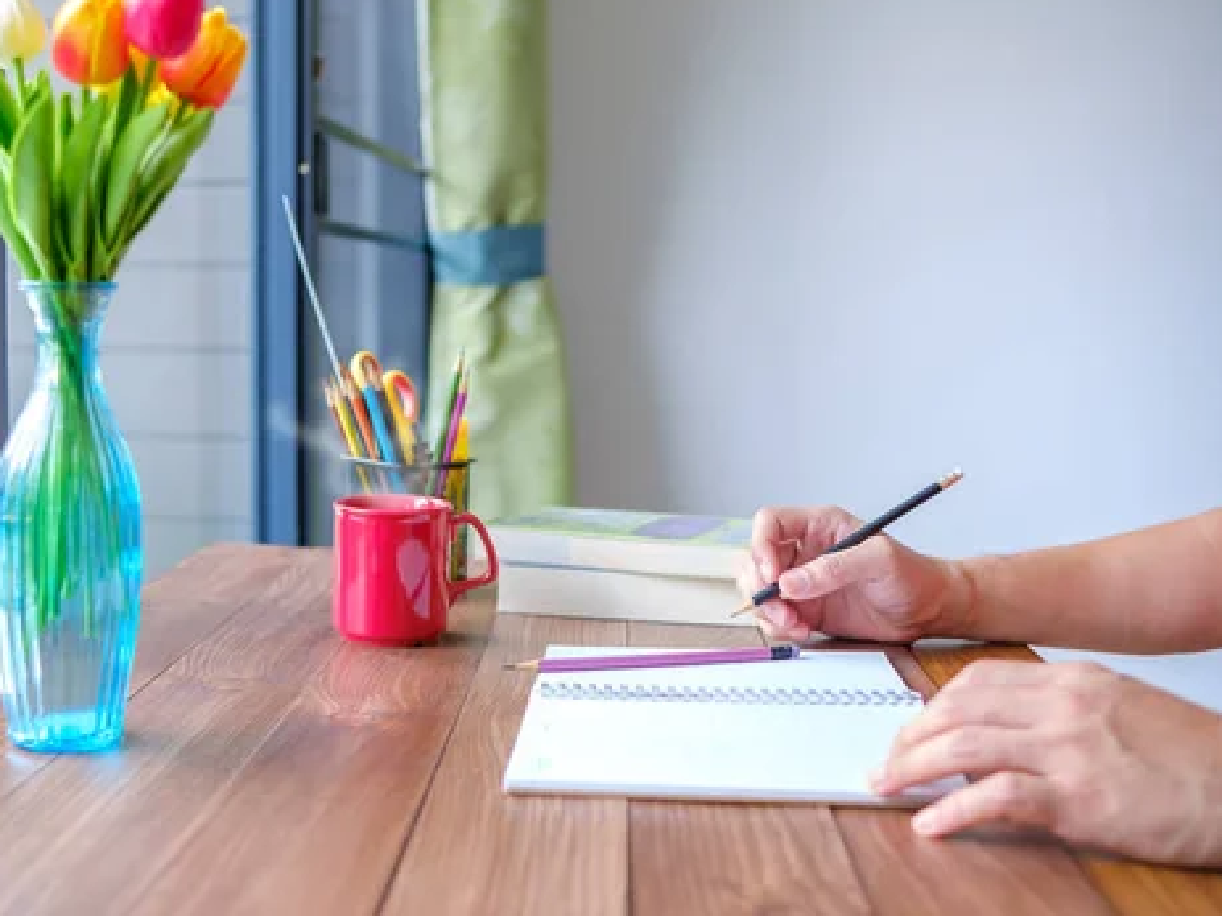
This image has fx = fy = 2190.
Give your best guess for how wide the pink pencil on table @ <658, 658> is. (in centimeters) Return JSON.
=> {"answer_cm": 0.8}
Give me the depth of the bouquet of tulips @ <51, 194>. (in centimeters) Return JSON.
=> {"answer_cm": 104.8}
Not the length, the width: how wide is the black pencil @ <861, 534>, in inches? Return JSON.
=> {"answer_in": 0.3}
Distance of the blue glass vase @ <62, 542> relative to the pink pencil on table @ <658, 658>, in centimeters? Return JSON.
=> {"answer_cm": 35.9}
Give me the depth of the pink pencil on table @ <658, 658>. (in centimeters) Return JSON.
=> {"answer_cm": 123.7}
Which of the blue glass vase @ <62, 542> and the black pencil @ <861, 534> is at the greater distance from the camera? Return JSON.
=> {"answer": "black pencil"}
